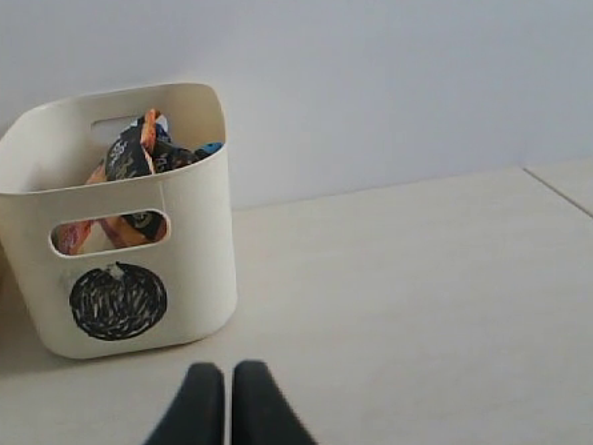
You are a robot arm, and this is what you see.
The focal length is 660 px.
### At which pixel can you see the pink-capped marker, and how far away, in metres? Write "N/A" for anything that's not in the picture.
N/A

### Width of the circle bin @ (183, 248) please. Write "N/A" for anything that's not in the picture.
My estimate is 0.159 m.

